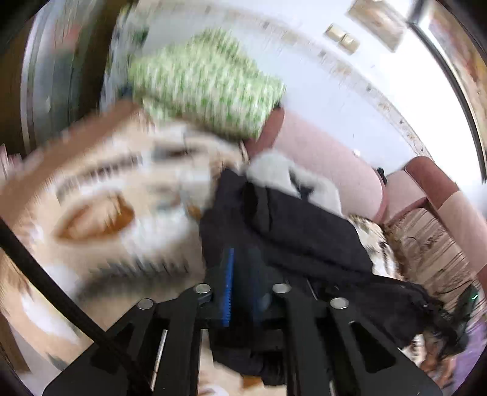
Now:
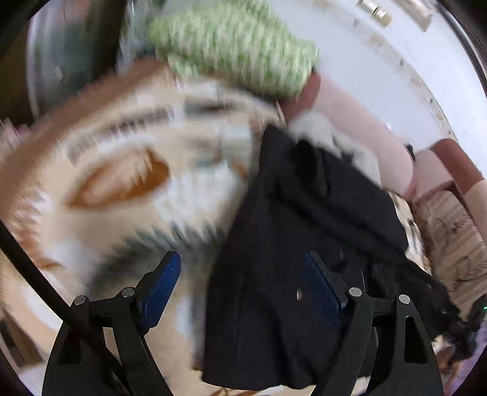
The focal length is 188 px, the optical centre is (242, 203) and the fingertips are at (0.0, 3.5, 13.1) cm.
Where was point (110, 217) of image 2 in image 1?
[89, 249]
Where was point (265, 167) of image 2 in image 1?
[213, 210]
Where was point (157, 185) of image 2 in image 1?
[124, 226]
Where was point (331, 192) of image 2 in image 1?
[273, 228]
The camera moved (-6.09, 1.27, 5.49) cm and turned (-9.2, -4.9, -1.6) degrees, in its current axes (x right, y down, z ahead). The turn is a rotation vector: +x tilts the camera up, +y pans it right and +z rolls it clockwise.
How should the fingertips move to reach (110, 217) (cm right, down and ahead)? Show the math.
Same point in image 1: (89, 249)
Lens distortion: too large to triangulate
Depth by eye ≈ 18.3 cm
Right of the camera ≈ -15.7 cm
Down from the camera ≈ 1.6 cm
Offset = (right, down, depth) − fingertips = (-15.7, 1.6, 18.3) − (0.0, 3.5, 13.1) = (-15.7, -1.9, 5.2) cm
Would the fingertips close on that exact spot? no
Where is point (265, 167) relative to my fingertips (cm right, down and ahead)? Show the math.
Same point in image 1: (213, 210)
Lens distortion: small
With the camera's turn undone = (213, 210) rotated by (9.2, 4.9, 1.6) degrees = (229, 179)
Disparity in x = 229 − 265 = -36 px
Pixels from centre = 229 − 242 = -13 px
Depth = (focal length × move right − pixels from centre × move ahead) ÷ disparity = (188 × (-6.09) − (-13) × 5.49) ÷ (-36) = (-1144.92 − (-71.37)) ÷ (-36) = -1073.55 ÷ (-36) = 29.8 cm
Right of the camera ≈ 3.8 cm
Down from the camera ≈ -5.8 cm
Offset = (right, down, depth) − fingertips = (3.8, -5.8, 29.8) − (0.0, 3.5, 13.1) = (3.8, -9.3, 16.7) cm
Would the fingertips close on that exact spot? no
